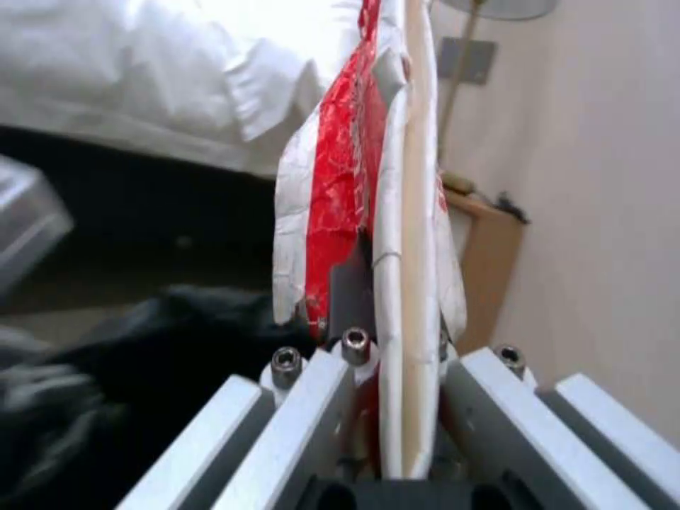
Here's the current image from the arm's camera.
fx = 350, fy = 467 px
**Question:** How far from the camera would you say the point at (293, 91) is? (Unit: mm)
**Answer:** 691mm

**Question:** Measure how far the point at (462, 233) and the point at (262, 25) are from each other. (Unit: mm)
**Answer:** 521mm

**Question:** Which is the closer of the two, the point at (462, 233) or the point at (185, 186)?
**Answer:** the point at (462, 233)

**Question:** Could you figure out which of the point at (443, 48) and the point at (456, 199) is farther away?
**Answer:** the point at (443, 48)

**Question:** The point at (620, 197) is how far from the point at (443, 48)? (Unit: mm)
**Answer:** 580mm

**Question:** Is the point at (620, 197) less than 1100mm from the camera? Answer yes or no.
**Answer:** yes

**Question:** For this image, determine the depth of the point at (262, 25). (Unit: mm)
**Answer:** 713mm

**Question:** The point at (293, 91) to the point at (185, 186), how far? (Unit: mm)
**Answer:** 321mm

